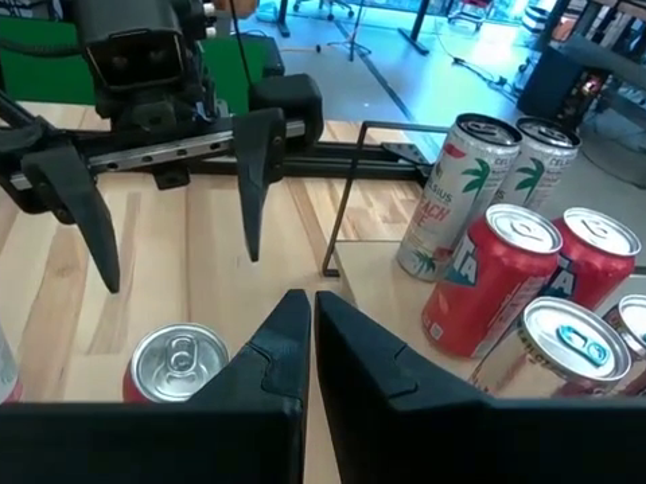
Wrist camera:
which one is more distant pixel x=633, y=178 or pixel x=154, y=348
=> pixel x=633, y=178
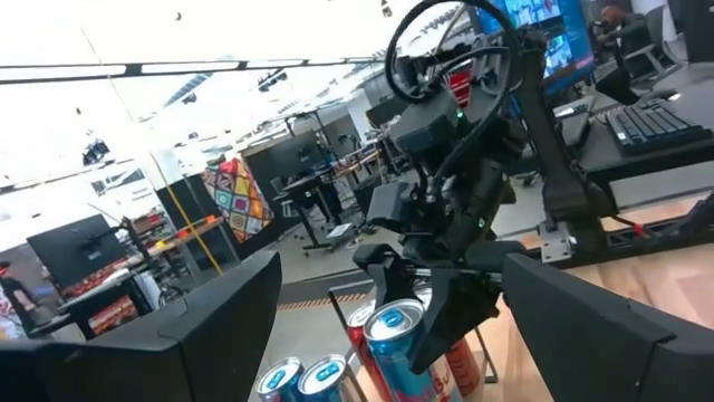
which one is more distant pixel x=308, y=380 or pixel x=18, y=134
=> pixel x=18, y=134
